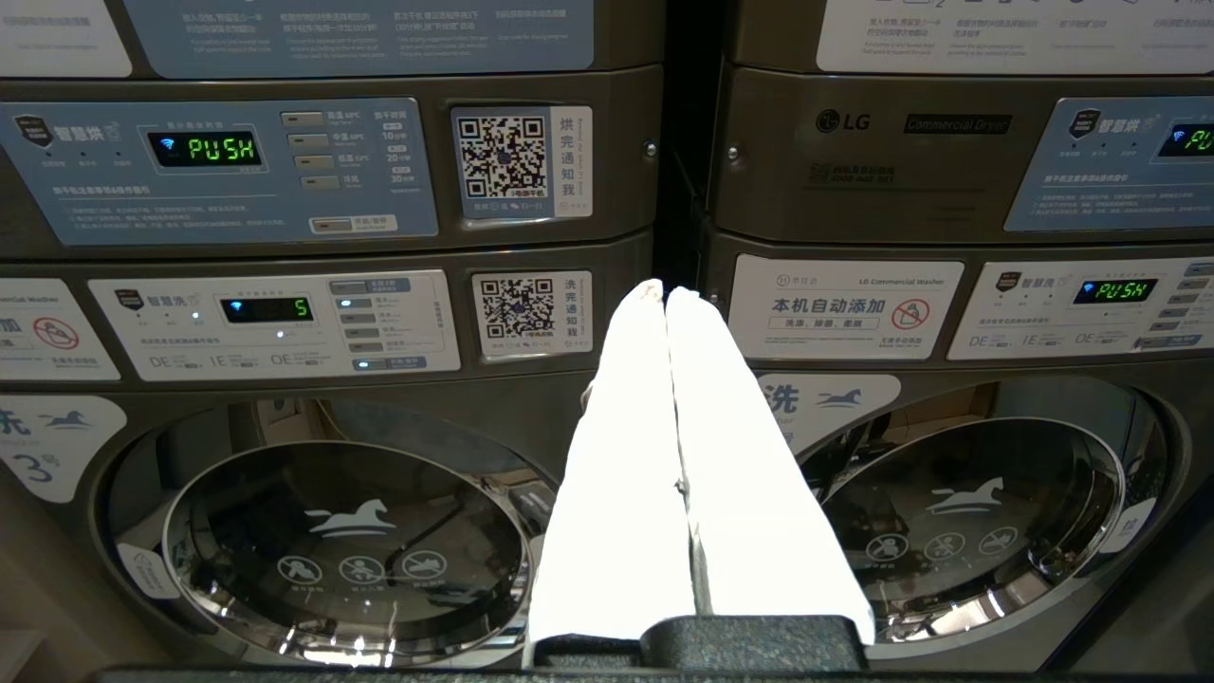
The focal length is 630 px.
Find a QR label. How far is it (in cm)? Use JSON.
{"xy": [533, 304], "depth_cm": 54.7}
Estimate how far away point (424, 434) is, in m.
0.634
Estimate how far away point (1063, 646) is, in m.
1.025
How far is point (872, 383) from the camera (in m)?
0.612
